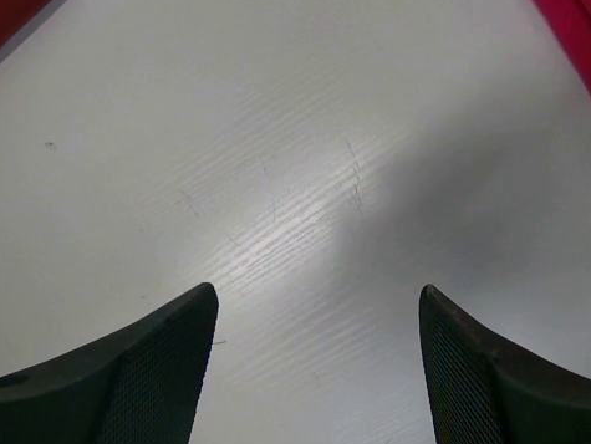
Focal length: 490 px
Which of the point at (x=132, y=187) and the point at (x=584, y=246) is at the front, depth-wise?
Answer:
the point at (x=584, y=246)
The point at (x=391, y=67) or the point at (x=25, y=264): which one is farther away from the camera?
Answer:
the point at (x=25, y=264)
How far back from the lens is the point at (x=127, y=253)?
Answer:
around 0.326 m
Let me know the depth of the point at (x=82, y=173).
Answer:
around 0.328 m
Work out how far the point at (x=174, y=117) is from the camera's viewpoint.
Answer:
around 0.313 m
